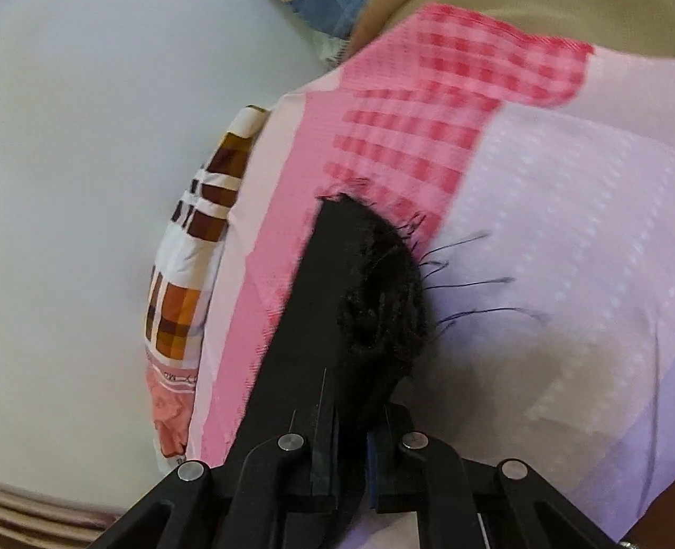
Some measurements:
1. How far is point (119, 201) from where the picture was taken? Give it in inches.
23.7 inches, roughly.
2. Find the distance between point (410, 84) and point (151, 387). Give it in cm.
Just about 85.8 centimeters.
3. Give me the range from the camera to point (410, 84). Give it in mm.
Close to 288 millimeters.
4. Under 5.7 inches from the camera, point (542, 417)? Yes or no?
yes
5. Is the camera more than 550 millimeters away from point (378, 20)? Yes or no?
no
